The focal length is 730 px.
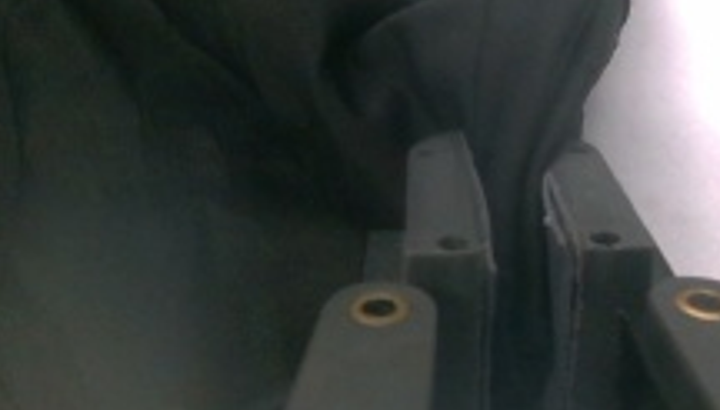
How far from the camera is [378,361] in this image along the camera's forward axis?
0.213ft

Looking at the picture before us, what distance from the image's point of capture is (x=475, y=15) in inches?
5.37

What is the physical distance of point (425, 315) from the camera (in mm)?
70

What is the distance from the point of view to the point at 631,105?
19.5cm

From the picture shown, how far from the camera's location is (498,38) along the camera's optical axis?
132 millimetres

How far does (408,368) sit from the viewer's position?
0.063 meters

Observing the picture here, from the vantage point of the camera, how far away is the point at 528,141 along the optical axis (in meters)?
0.118

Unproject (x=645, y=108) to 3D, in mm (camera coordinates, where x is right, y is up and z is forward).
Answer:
(79, 27, 193)

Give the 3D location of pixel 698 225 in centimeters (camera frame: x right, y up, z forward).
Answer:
(8.1, -0.5, 16.6)

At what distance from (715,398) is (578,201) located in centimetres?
3.5

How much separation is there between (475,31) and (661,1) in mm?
115

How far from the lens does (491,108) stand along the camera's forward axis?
0.408 feet

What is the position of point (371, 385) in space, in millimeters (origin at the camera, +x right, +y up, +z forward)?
(1, -15, 62)

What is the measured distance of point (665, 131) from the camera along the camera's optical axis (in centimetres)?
18.6
